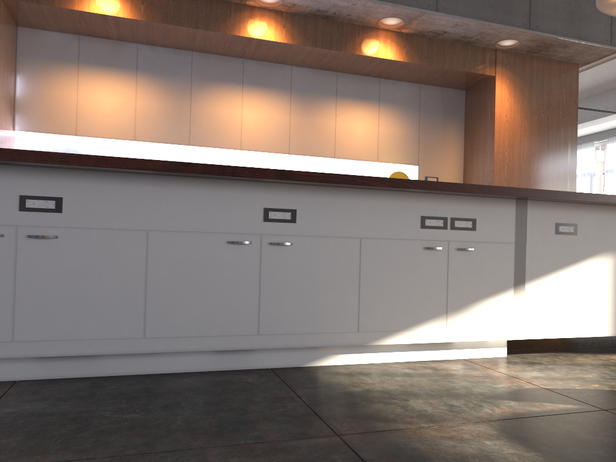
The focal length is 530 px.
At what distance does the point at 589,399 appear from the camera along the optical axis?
7.29 feet

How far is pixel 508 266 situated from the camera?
9.93 feet

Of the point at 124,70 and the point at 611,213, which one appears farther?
the point at 124,70

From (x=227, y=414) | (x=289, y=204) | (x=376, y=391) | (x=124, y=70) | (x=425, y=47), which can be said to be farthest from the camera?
(x=425, y=47)

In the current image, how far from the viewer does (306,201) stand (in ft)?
8.65

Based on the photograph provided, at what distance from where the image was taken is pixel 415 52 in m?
5.21

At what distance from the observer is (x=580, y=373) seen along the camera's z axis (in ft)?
8.89

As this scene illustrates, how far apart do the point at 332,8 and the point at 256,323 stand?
326cm

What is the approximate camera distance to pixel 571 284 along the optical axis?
10.4 feet

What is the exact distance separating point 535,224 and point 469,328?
73 centimetres

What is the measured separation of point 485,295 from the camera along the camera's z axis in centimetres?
298

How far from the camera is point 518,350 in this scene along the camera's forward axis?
331 centimetres

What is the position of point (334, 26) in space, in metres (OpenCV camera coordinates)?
(0.04, -2.01, 4.94)

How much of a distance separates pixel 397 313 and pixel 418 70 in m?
3.41

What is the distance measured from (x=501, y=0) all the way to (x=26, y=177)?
4.41 m

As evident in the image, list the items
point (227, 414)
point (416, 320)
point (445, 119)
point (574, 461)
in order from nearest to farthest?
point (574, 461)
point (227, 414)
point (416, 320)
point (445, 119)

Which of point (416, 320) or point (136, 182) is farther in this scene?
point (416, 320)

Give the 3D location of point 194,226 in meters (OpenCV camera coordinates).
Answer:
(-0.63, -0.07, 2.46)

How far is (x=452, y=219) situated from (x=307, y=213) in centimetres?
82

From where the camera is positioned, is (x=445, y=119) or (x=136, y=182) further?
(x=445, y=119)

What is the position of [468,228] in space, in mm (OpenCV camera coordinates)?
(759, -79, 2938)

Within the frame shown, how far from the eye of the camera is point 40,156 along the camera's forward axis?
7.04 ft

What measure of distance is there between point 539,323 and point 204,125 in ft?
11.5
